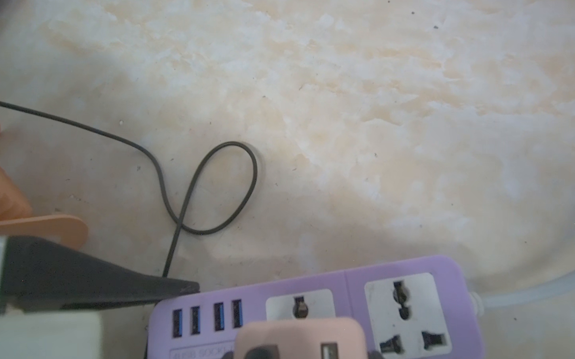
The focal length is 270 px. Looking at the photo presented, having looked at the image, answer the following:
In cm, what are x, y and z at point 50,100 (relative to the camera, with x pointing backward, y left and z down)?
(-22.7, 18.8, -5.8)

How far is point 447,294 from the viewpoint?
0.111 m

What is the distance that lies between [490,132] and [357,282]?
0.133 metres

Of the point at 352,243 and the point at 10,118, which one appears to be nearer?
the point at 352,243

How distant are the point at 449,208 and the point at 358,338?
11.7 centimetres

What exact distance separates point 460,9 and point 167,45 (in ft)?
0.770

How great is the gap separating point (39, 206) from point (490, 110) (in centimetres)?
31.3

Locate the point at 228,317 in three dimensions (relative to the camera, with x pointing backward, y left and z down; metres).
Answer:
(-0.121, 0.027, 0.060)

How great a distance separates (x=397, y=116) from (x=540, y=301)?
12.7 cm

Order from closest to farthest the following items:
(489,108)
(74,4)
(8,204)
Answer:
(8,204) < (489,108) < (74,4)

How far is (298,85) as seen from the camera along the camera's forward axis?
0.659 ft

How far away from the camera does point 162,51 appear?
0.231 metres

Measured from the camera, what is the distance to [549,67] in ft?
0.588

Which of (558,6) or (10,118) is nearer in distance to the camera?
(558,6)

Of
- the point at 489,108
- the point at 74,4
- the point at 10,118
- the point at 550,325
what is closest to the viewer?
the point at 550,325

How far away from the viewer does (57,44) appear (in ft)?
0.820

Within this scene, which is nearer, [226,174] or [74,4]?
[226,174]

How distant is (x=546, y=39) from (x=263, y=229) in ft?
0.775

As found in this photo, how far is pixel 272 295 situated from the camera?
12.2 centimetres

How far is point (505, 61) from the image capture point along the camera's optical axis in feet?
0.609

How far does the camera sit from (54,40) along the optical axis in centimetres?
25.2

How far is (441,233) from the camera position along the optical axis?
150mm

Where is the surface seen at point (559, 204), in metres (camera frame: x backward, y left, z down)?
(-0.147, -0.160, 0.014)
